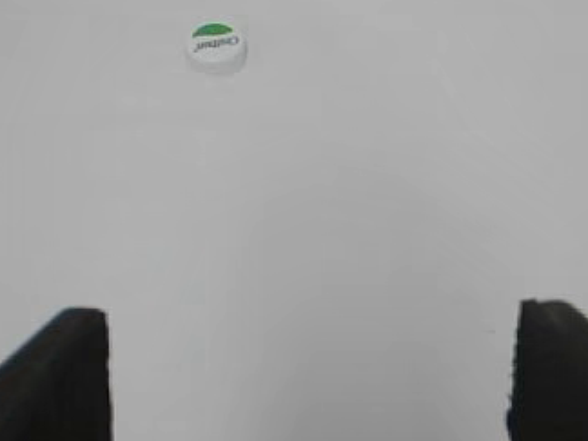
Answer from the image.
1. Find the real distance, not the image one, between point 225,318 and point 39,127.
13.9 centimeters.
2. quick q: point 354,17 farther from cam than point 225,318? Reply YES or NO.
YES.
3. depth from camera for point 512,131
43.9 centimeters.
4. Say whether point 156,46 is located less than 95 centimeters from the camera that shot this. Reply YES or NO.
YES.
